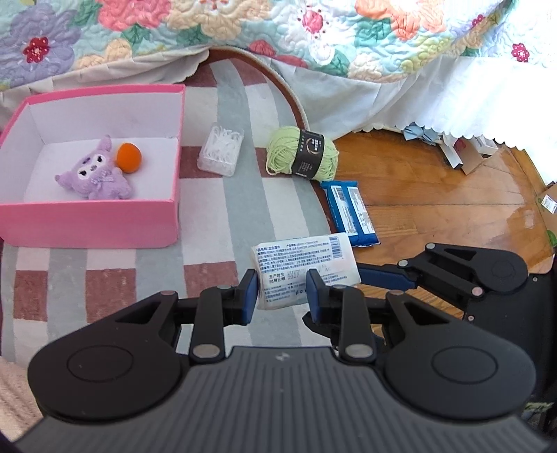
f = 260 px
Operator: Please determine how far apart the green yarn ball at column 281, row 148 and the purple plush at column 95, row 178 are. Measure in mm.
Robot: 280 mm
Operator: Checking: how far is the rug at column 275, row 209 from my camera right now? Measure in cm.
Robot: 40.3 cm
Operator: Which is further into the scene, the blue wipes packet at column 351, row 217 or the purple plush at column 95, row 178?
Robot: the blue wipes packet
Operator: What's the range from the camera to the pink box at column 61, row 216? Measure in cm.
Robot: 20.2 cm
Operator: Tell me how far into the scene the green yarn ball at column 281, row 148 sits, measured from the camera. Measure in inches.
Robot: 15.5 in
